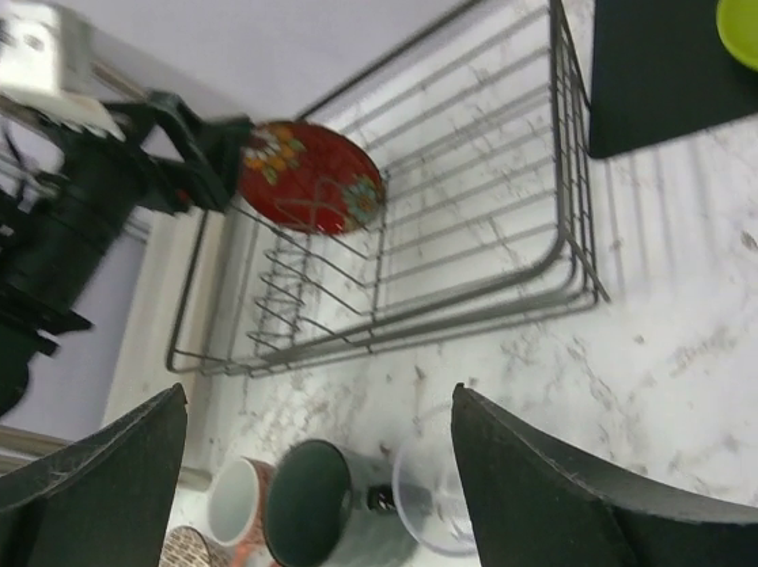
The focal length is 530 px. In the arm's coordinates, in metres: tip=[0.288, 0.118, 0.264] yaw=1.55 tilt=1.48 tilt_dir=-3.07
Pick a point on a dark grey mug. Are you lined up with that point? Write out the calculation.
Dark grey mug: at (310, 505)
Going straight down, the gripper lands at: (629, 530)
Offset right in the picture ≈ -0.209 m
Offset up in the picture ≈ 0.045 m
Picture right, in the arm's axes = (cos(yaw), sin(yaw)) = (cos(1.55), sin(1.55)) = (0.021, 1.000)
Picture up, in the arm's axes = (-sin(yaw), cos(yaw)) = (-1.000, 0.021)
Move = offset right × picture right + offset up × picture up = -0.209 × (0.021, 1.000) + 0.045 × (-1.000, 0.021) = (-0.049, -0.208) m
New position = tip + move = (0.288, 0.118) + (-0.049, -0.208) = (0.239, -0.090) m
Distance to move = √((-0.049)² + (-0.208)²) = 0.214 m
Lined up (within 0.02 m)? 0.214 ≥ 0.02, so no
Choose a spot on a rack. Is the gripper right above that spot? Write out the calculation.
Rack: at (482, 244)
Going straight down, the gripper lands at: (629, 530)
Offset right in the picture ≈ -0.044 m
Offset up in the picture ≈ 0.236 m
Picture right, in the arm's axes = (cos(yaw), sin(yaw)) = (cos(1.55), sin(1.55)) = (0.021, 1.000)
Picture up, in the arm's axes = (-sin(yaw), cos(yaw)) = (-1.000, 0.021)
Move = offset right × picture right + offset up × picture up = -0.044 × (0.021, 1.000) + 0.236 × (-1.000, 0.021) = (-0.237, -0.039) m
New position = tip + move = (0.288, 0.118) + (-0.237, -0.039) = (0.051, 0.079) m
Distance to move = √((-0.237)² + (-0.039)²) = 0.240 m
Lined up (within 0.02 m)? 0.240 ≥ 0.02, so no
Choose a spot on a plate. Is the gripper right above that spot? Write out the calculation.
Plate: at (307, 177)
Going straight down, the gripper lands at: (629, 530)
Offset right in the picture ≈ -0.171 m
Offset up in the picture ≈ 0.355 m
Picture right, in the arm's axes = (cos(yaw), sin(yaw)) = (cos(1.55), sin(1.55)) = (0.021, 1.000)
Picture up, in the arm's axes = (-sin(yaw), cos(yaw)) = (-1.000, 0.021)
Move = offset right × picture right + offset up × picture up = -0.171 × (0.021, 1.000) + 0.355 × (-1.000, 0.021) = (-0.359, -0.164) m
New position = tip + move = (0.288, 0.118) + (-0.359, -0.164) = (-0.071, -0.046) m
Distance to move = √((-0.359)² + (-0.164)²) = 0.395 m
Lined up (within 0.02 m)? 0.395 ≥ 0.02, so no
